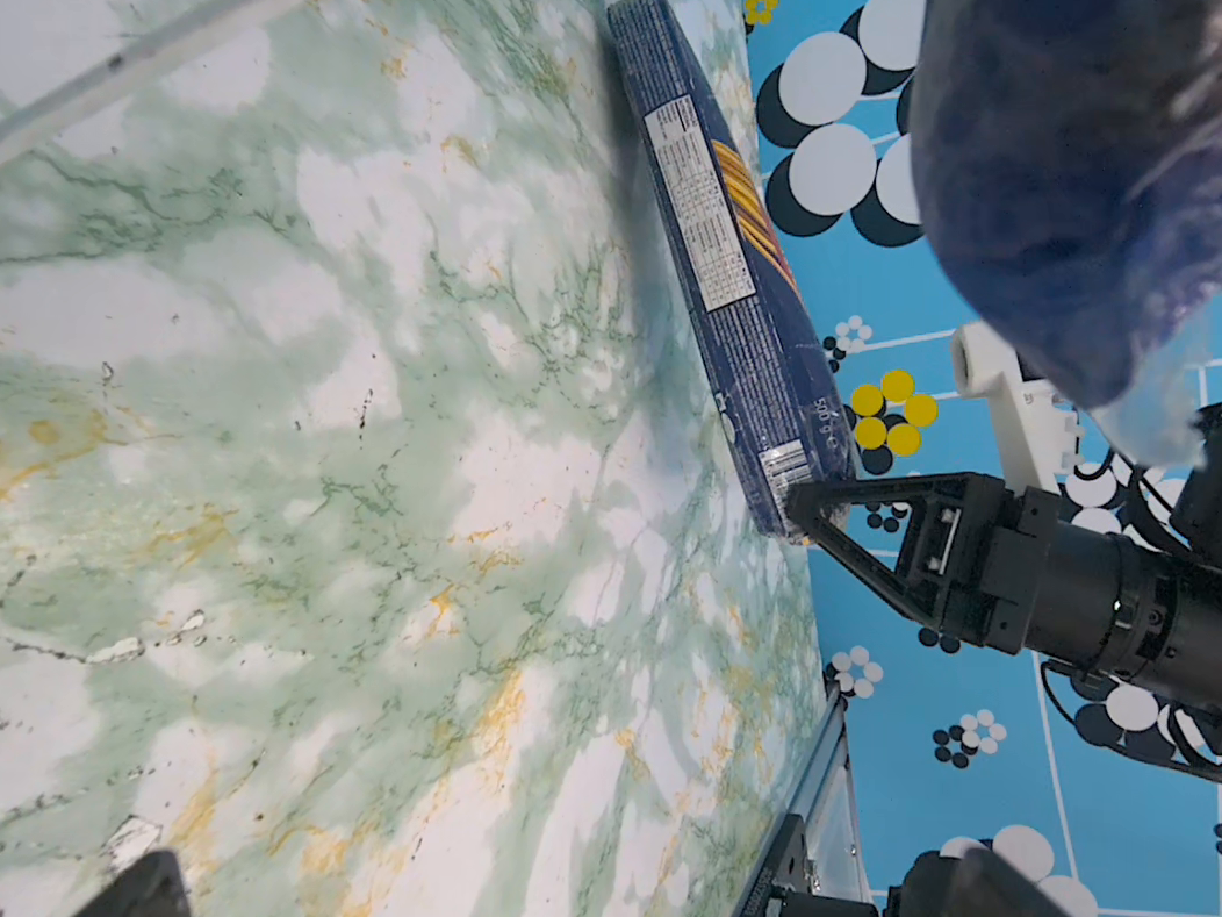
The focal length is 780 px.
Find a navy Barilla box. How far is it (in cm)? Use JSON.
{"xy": [728, 255], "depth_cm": 37.8}
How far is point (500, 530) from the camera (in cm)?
28.2
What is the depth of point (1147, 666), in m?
0.329
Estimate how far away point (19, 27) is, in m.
0.152
